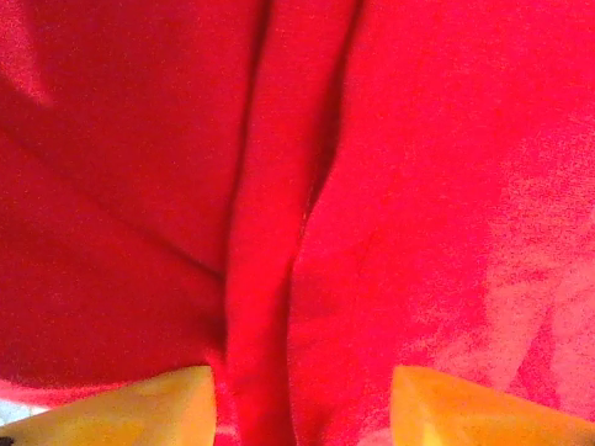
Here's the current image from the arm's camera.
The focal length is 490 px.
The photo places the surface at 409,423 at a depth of 80 mm.
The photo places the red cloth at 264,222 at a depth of 91 mm.
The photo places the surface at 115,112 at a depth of 75 mm.
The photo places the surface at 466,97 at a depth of 102 mm.
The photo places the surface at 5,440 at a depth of 63 mm.
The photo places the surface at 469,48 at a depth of 96 mm.
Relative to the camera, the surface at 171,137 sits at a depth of 80 mm.
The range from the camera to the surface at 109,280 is 86 mm.
